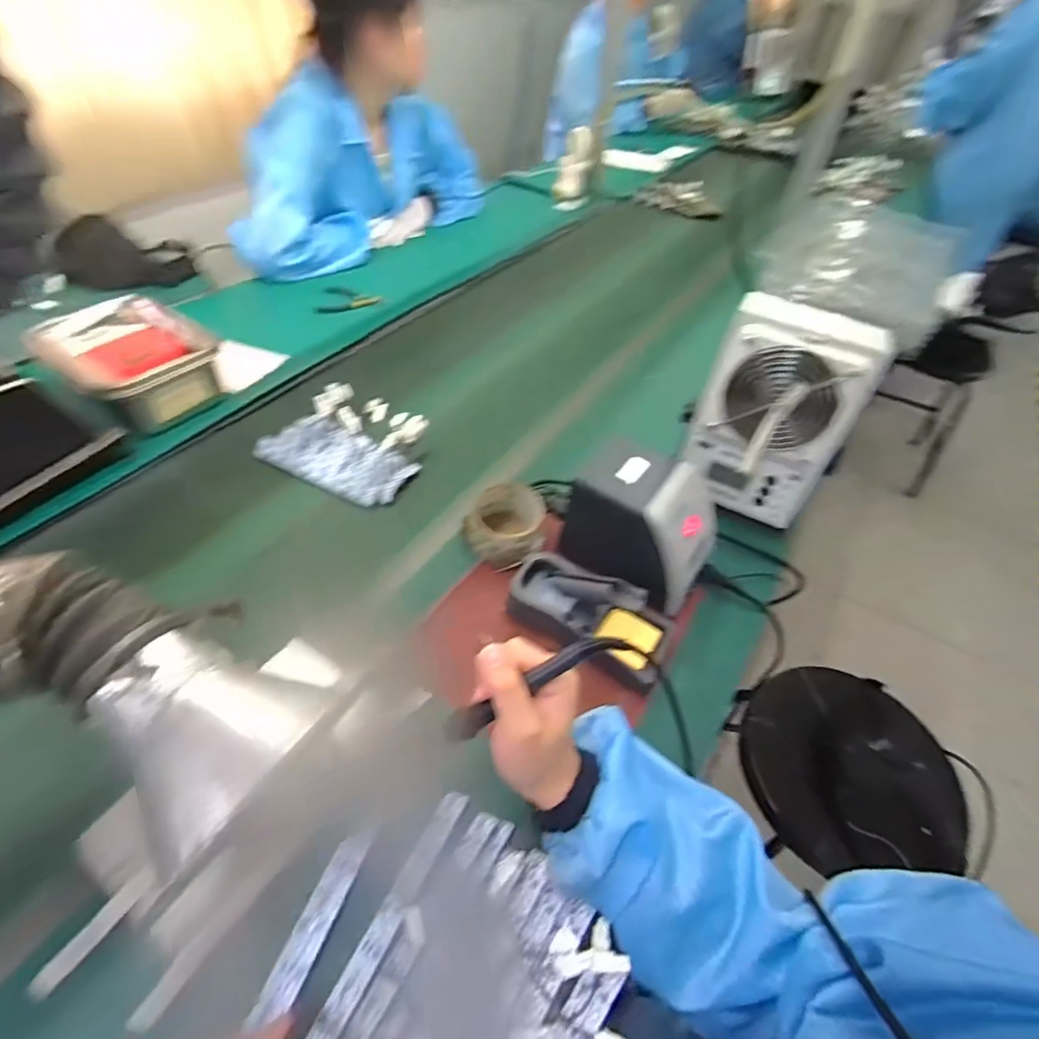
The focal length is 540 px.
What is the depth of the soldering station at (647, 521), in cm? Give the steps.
Opposite edges: (574, 480), (709, 558)
Physical size ≈ 17.1 cm
Apparent size = √((709 − 574)² + (558 − 480)²) = 156 px
Depth = focal length × physical size / apparent size = 540 × 17.1 / 156 = 59.2 cm
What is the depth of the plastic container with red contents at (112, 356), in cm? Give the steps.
Opposite edges: (25, 335), (222, 394)
Physical size ≈ 28.7 cm
Apparent size = √((222 − 25)² + (394 − 335)²) = 206 px
Depth = focal length × physical size / apparent size = 540 × 28.7 / 206 = 75.2 cm
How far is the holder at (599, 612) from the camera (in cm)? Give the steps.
Opposite edges: (518, 570), (659, 652)
Physical size ≈ 16.4 cm
Apparent size = √((659 − 518)² + (652 − 570)²) = 163 px
Depth = focal length × physical size / apparent size = 540 × 16.4 / 163 = 54.3 cm
